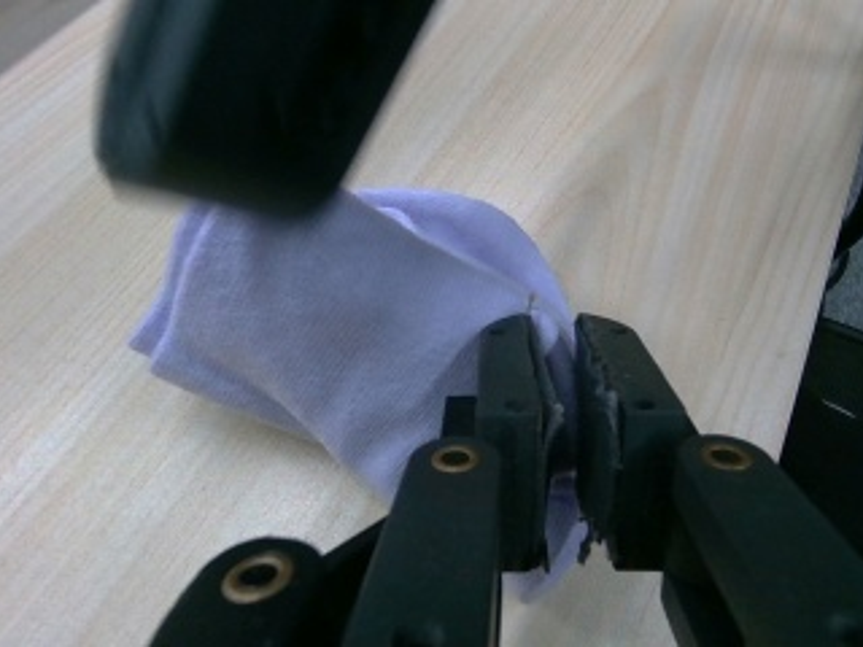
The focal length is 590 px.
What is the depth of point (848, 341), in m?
0.30
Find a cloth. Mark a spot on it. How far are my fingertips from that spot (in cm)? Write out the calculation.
Where the fingertips would meet: at (557, 362), depth ≈ 11.4 cm
Cloth: at (341, 324), depth ≈ 9.7 cm
Ahead = object depth - fingertip depth = 9.7 - 11.4 = -1.7 cm
Right of the fingertips ≈ -3.7 cm
Down from the fingertips ≈ -0.7 cm
Straight-line distance = √(ahead² + right² + down²) = √((-1.7)² + (-3.7)² + (-0.7)²) = 4.1 cm
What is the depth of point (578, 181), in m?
0.17
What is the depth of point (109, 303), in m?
0.14
